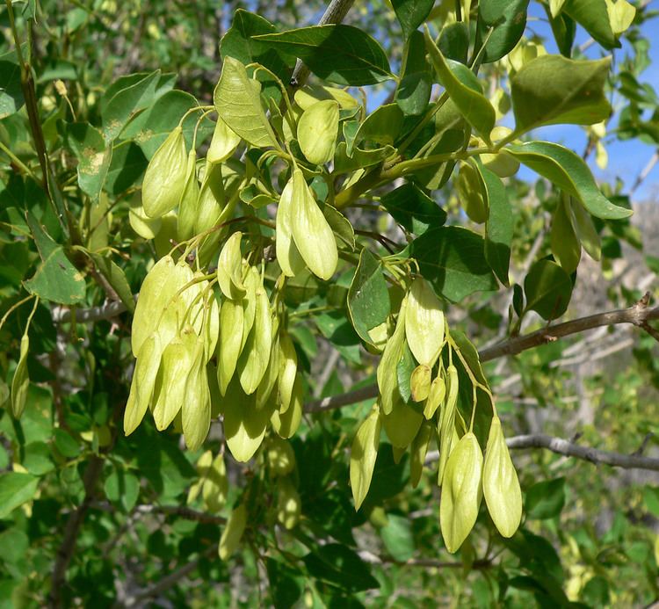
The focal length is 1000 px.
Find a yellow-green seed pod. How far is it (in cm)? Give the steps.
Position in the image: (448, 421)
Edges: (440, 485), (453, 366)
Size in the image = √((453 - 440)² + (485 - 366)²) = 120 px
Real size ≈ 2.1 cm
Distance from the camera = focal length × real size / size in the image = 1000 × 2.1 / 120 = 17.5 cm
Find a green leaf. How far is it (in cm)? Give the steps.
Position in the image: (336, 54)
Edges: (257, 36), (390, 71)
Size in the image = √((390 - 257)² + (71 - 36)²) = 138 px
Real size ≈ 2.5 cm
Distance from the camera = focal length × real size / size in the image = 1000 × 2.5 / 138 = 18.1 cm
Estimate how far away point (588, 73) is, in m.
0.14
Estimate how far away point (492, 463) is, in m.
0.17
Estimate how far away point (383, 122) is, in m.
0.17
